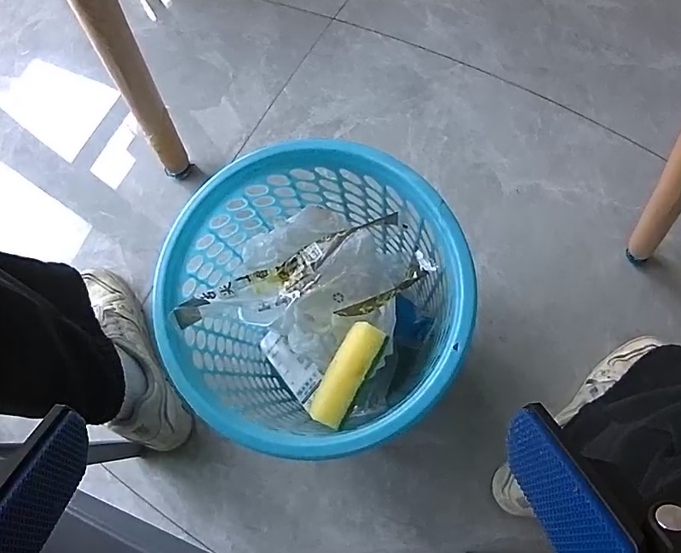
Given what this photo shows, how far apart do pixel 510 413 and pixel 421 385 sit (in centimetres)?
26.9

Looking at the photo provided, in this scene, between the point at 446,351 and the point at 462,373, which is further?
the point at 462,373

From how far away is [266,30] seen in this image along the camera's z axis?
82.4cm

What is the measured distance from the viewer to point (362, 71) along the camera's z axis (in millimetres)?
773

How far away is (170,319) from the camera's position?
0.435 metres

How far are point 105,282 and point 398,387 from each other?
1.417ft

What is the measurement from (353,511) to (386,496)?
4.5cm

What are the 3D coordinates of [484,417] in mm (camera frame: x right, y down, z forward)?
(178, 173, 613)

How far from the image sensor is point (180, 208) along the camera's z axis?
2.454 feet

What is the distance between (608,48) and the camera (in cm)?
73.1

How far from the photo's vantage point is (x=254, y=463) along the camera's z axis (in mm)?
633

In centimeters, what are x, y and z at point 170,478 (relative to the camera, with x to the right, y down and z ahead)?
(-22.3, 27.2, 63.9)

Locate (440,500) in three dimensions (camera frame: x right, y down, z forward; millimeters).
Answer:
(125, 272, 592)

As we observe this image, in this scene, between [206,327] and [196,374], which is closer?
[196,374]

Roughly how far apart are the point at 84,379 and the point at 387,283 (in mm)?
316

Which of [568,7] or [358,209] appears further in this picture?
[568,7]

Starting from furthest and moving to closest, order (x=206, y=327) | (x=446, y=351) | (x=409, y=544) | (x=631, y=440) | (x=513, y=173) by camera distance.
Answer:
1. (x=513, y=173)
2. (x=409, y=544)
3. (x=206, y=327)
4. (x=446, y=351)
5. (x=631, y=440)

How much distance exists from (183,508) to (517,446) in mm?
629

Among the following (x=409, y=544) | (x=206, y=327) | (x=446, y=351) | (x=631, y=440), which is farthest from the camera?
(x=409, y=544)

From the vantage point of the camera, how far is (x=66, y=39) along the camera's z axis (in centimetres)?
90.4

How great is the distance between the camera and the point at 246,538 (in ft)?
1.985

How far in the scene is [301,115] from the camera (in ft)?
2.508

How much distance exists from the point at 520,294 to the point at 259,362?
1.107 feet
